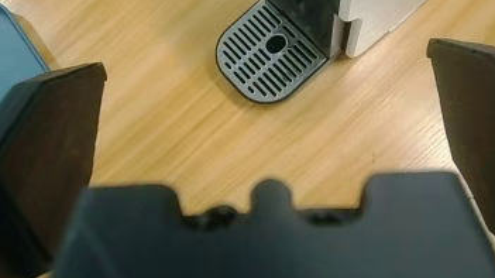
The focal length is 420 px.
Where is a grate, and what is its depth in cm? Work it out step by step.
Pixel: (264, 52)
Edge pixels: (233, 24), (297, 88)
Span in the image = √((297 − 233)² + (88 − 24)²) = 91 px
Real span ≈ 8.1 cm
Distance = focal length × real span / span in the image = 420 × 8.1 / 91 = 37.4 cm
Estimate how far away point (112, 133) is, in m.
0.387
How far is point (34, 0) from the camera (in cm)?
43.1
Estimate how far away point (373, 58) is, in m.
0.380
